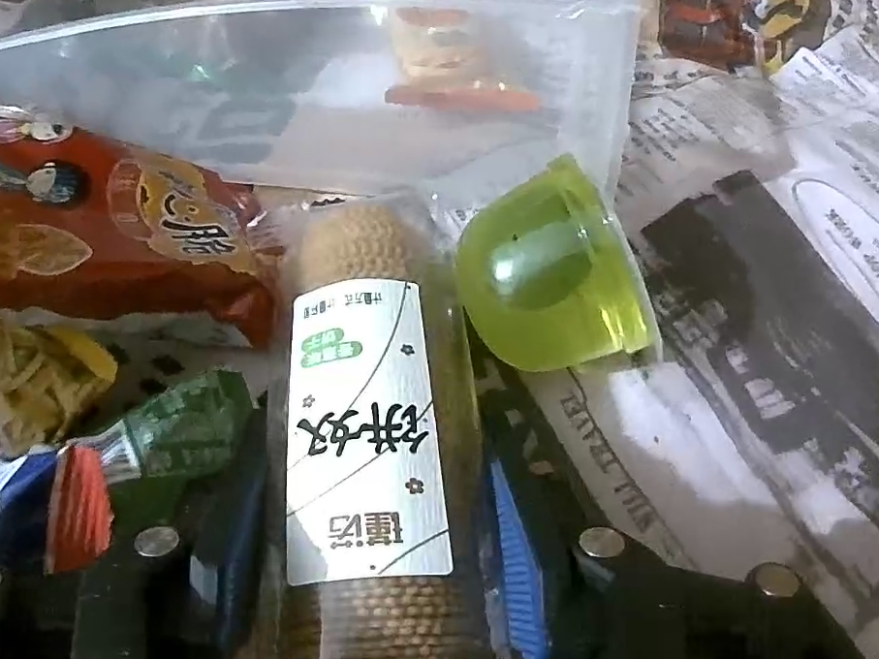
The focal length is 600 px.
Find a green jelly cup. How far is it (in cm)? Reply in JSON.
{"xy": [548, 273], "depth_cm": 12.9}
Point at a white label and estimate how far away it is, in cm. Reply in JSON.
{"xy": [365, 479], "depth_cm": 9.1}
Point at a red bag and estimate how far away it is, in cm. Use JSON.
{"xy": [15, 212], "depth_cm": 12.7}
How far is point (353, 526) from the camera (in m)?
0.086
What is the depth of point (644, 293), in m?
0.120
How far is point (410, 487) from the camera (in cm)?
9.0
